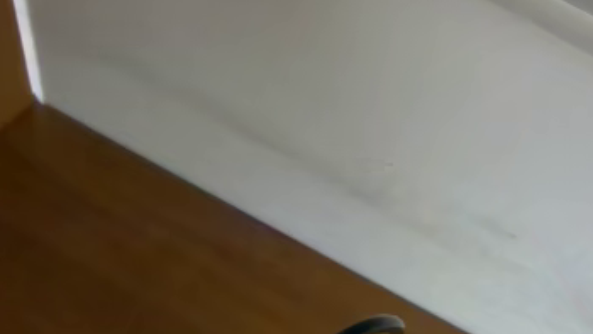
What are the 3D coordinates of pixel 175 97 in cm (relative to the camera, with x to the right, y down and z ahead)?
(-12.6, -7.2, 58.9)

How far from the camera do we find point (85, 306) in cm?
54.5

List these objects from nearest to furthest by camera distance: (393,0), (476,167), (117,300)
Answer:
(393,0), (476,167), (117,300)

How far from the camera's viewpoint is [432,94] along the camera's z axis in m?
0.451

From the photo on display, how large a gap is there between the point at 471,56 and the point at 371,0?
0.086 meters

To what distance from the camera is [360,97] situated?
485 millimetres

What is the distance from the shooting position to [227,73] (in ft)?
1.754

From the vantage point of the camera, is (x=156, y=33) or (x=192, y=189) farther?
(x=192, y=189)

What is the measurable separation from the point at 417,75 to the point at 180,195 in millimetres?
331

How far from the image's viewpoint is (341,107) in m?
0.500

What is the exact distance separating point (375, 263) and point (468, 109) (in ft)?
0.797

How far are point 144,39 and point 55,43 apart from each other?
0.129 meters

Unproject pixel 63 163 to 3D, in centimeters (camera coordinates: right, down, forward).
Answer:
(-26.7, -0.3, 64.4)

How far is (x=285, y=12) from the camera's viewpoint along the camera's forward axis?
0.463 m

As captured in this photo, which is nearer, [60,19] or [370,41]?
[370,41]

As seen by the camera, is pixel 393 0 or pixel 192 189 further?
pixel 192 189

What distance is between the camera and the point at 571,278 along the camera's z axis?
0.510 metres

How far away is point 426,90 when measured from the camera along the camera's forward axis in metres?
0.451

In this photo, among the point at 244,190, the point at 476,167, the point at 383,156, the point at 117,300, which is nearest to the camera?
the point at 476,167

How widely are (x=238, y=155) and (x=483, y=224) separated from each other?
0.872 ft

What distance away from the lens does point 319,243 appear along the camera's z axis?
25.35 inches

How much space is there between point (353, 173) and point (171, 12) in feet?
0.739

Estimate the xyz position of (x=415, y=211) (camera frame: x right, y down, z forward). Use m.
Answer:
(0.119, 0.044, 0.542)
